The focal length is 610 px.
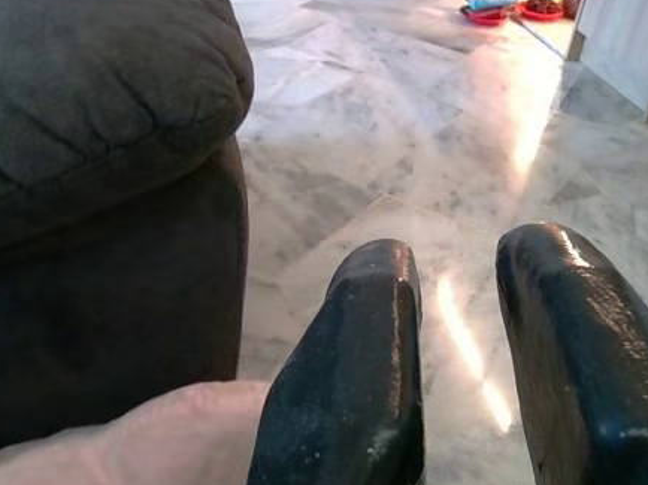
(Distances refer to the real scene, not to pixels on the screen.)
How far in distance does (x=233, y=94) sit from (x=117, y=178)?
0.266 ft

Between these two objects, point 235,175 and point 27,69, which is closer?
point 27,69

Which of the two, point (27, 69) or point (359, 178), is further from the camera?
point (359, 178)

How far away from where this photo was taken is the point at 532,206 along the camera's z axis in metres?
1.171

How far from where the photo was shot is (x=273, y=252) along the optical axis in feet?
3.405

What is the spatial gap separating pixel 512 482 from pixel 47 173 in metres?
0.649

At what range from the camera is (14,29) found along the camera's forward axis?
31.9 cm

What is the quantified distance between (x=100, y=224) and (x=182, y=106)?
10.0 centimetres

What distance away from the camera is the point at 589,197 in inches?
47.44

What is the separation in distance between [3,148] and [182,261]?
13.6cm

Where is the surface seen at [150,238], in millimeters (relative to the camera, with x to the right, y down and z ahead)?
(-110, -3, 388)

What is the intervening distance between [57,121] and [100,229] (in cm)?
8.8

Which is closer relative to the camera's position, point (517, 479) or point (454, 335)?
point (517, 479)

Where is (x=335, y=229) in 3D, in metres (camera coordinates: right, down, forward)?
(0.020, -0.026, 1.096)

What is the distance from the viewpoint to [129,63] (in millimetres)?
317

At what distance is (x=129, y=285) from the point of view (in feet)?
1.361

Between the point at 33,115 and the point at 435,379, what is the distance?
2.189 ft

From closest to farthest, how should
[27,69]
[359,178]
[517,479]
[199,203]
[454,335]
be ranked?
[27,69] < [199,203] < [517,479] < [454,335] < [359,178]

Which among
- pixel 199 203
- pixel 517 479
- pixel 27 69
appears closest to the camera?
pixel 27 69

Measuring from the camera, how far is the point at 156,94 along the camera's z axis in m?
0.319

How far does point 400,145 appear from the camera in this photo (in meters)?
1.334

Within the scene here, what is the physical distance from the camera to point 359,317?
70 millimetres

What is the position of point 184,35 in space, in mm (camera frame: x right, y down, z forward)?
(-78, -117, 343)
